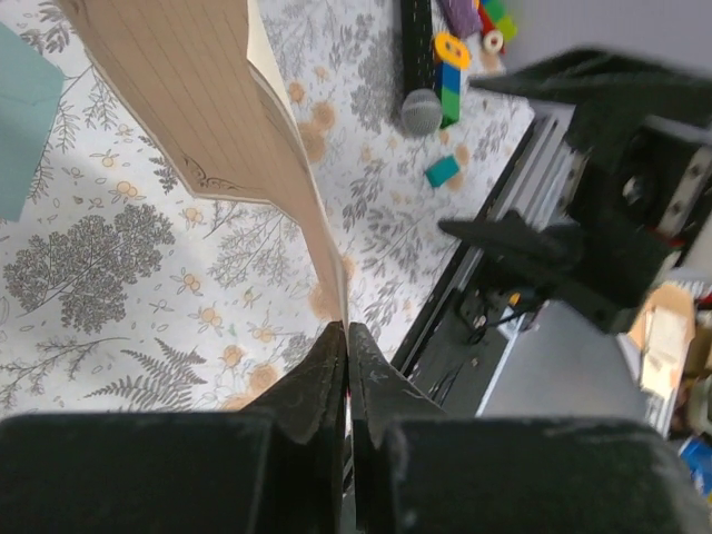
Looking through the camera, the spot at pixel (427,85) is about 0.585m away.
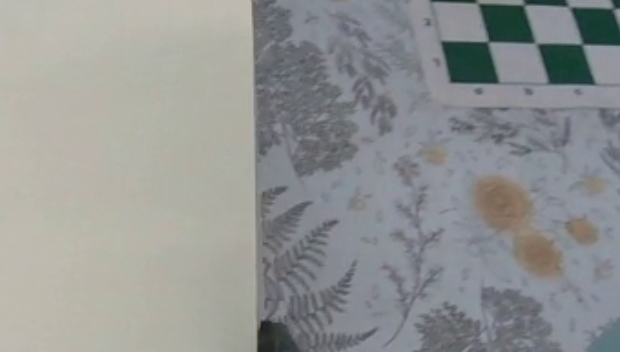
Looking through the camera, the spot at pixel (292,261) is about 0.461m away.
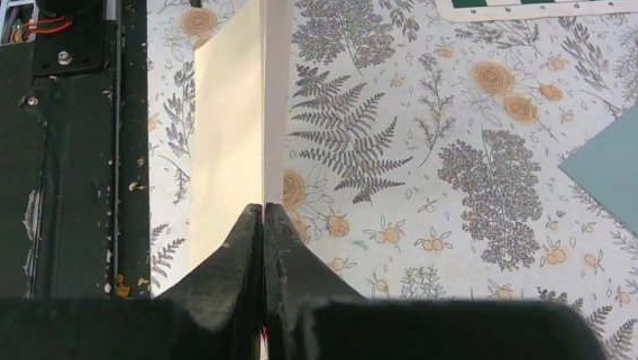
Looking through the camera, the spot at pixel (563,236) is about 0.419m away.
